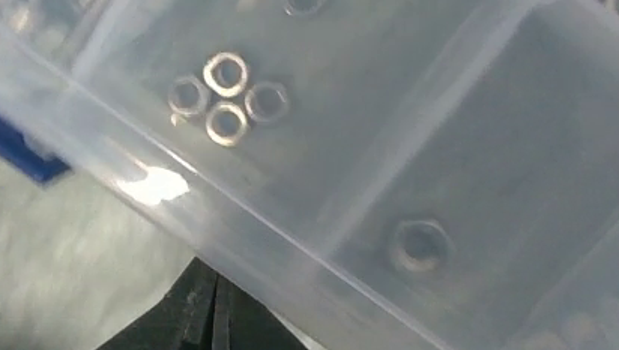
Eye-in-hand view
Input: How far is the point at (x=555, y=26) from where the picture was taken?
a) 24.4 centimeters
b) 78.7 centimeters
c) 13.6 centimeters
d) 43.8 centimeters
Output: c) 13.6 centimeters
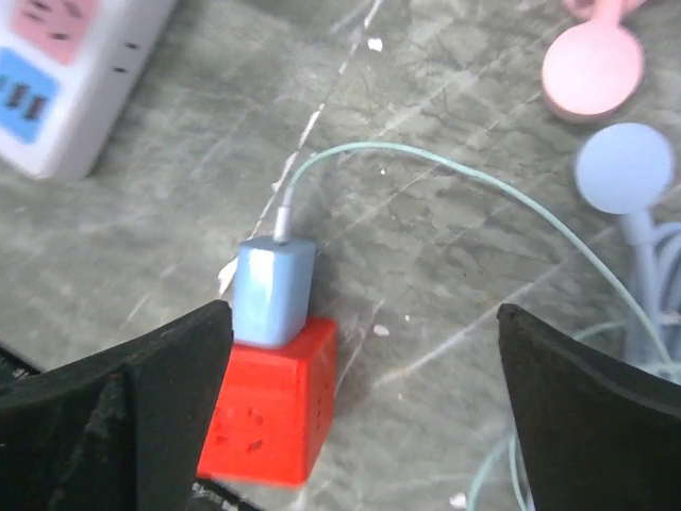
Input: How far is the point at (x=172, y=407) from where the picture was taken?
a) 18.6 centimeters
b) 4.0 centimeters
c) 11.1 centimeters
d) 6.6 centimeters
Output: c) 11.1 centimeters
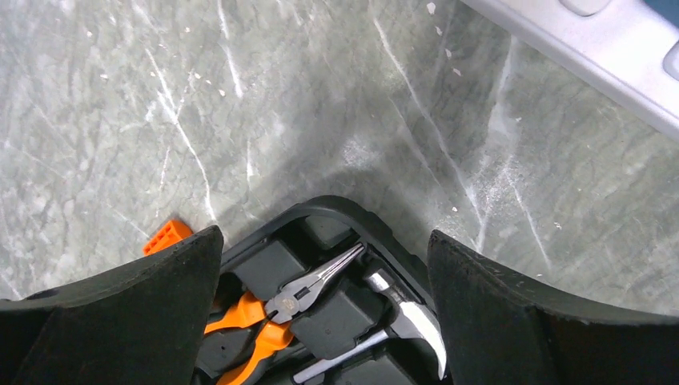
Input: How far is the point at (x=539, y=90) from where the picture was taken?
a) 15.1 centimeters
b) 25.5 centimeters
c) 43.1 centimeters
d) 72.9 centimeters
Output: a) 15.1 centimeters
